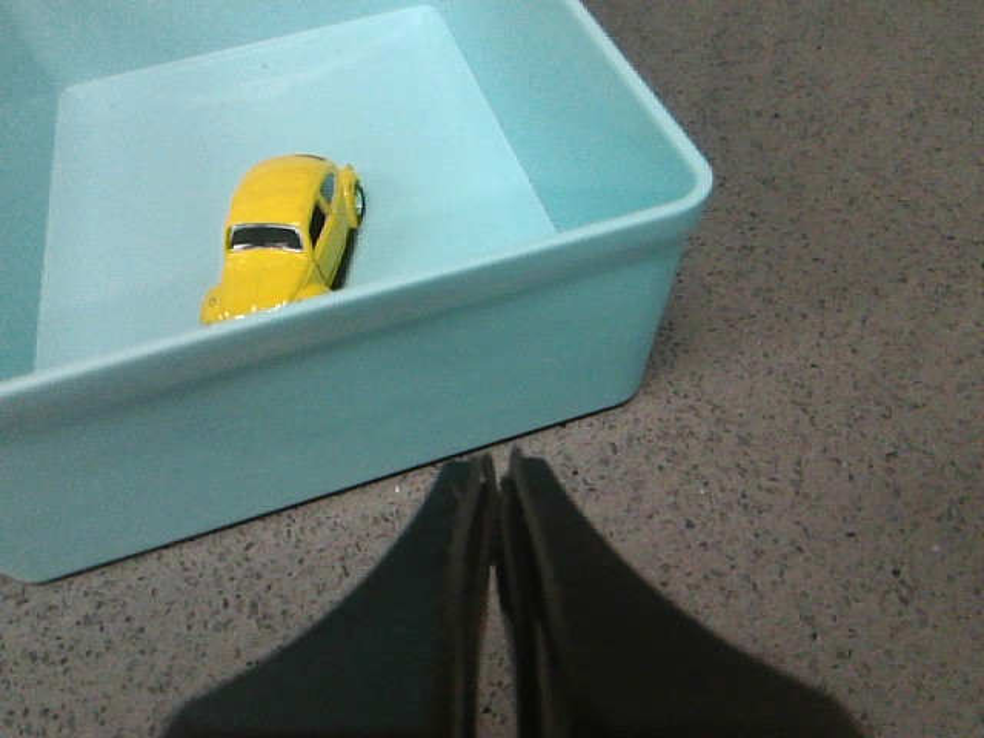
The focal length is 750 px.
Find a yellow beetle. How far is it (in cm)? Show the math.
Pixel: (295, 211)
Edges: (225, 229), (340, 262)
Size in the image = sqrt((340 - 225)^2 + (262 - 229)^2) = 120 px
Real size: about 4.6 cm
Depth = focal length * real size / size in the image = 750 * 4.6 / 120 = 28.7 cm
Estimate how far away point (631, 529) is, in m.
0.244
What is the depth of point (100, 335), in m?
0.307
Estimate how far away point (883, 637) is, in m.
0.217
